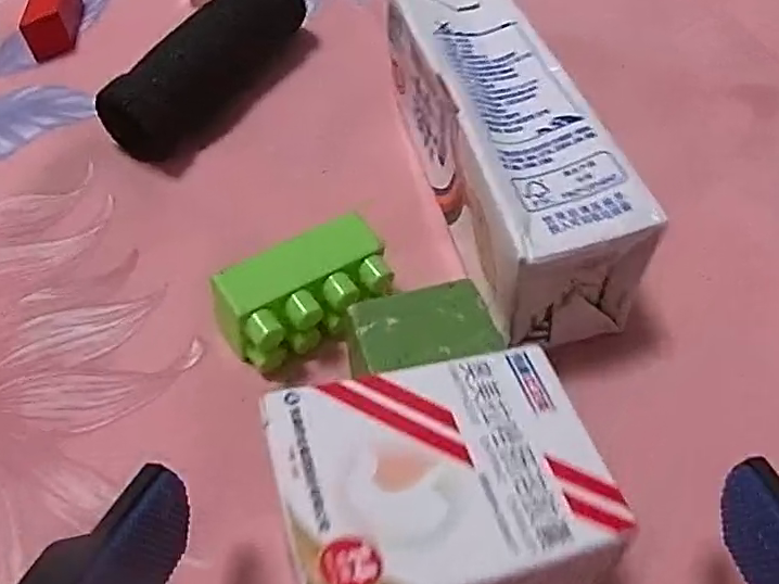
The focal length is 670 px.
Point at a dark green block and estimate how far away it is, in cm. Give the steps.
Location: (424, 325)
Edges: (348, 340), (489, 313)
Apparent size = √((489 − 348)² + (340 − 313)²) = 144 px
Actual size ≈ 3.1 cm
Depth = focal length × actual size ÷ apparent size = 670 × 3.1 ÷ 144 = 14.4 cm
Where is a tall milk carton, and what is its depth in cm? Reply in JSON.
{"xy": [516, 140], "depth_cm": 15.9}
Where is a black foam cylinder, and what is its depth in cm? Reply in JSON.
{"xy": [202, 64], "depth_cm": 20.2}
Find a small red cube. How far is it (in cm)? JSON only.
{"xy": [52, 17], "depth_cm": 22.5}
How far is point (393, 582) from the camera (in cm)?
9.1
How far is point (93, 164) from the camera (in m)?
0.199
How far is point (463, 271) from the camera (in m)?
0.187
